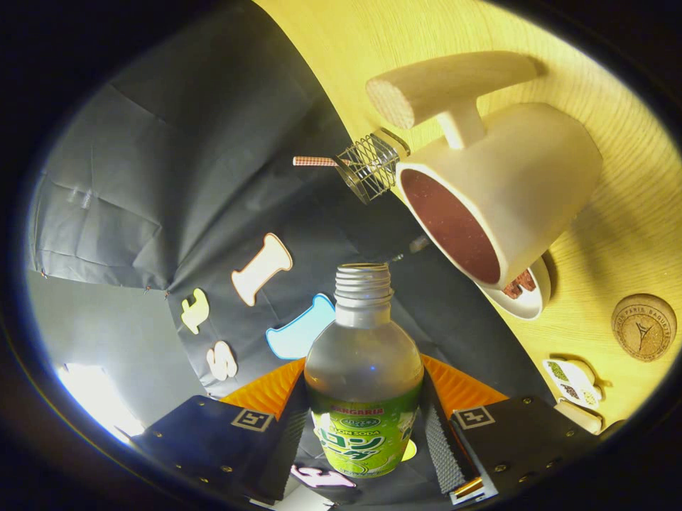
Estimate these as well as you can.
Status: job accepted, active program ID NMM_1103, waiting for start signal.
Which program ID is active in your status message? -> The active program ID is NMM_1103.
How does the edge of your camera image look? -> Dark and rounded, like a fisheye view
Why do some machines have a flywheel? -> A flywheel stores rotational energy and helps keep the machine's speed steady.
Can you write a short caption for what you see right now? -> A robot gripper holds a green-labelled bottle near a wooden table with a large mug on its side.
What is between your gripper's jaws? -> A bottle with a green label
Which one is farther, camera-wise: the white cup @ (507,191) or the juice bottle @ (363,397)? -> the juice bottle
